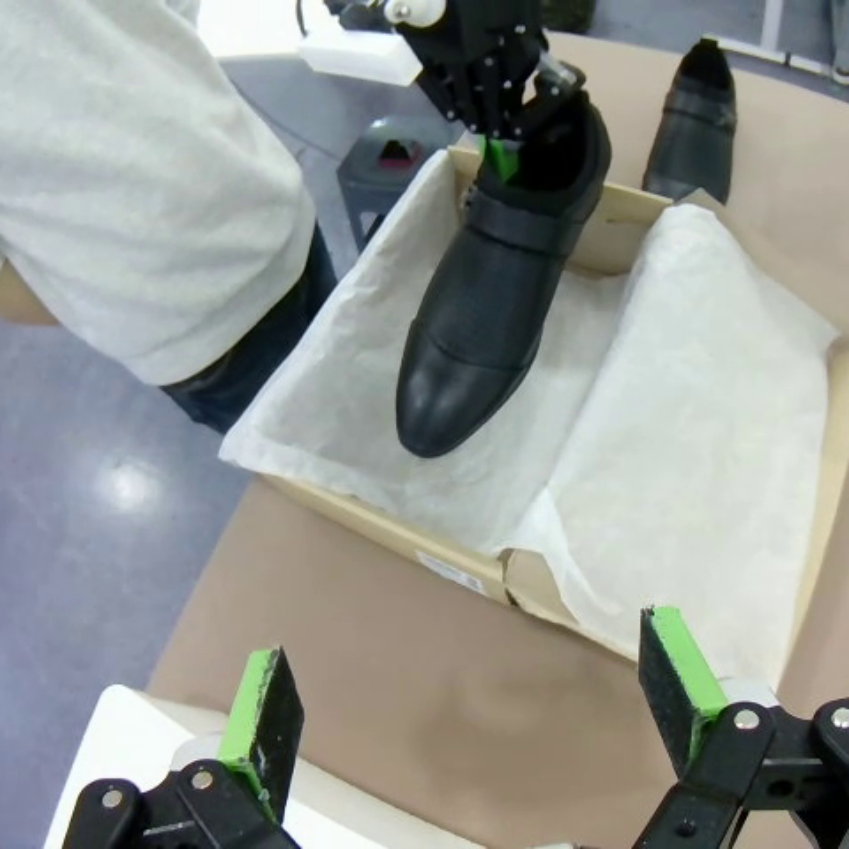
* **the shoe at pixel x=476, y=328 width:** 7.5 cm
* **the shoe at pixel x=476, y=328 depth:** 39.5 cm
* **3D distance between the tissue-lined box at pixel x=512, y=579 and the shoe at pixel x=476, y=328:** 15.6 cm
* **camera range to the tissue-lined box at pixel x=512, y=579:** 38.2 cm
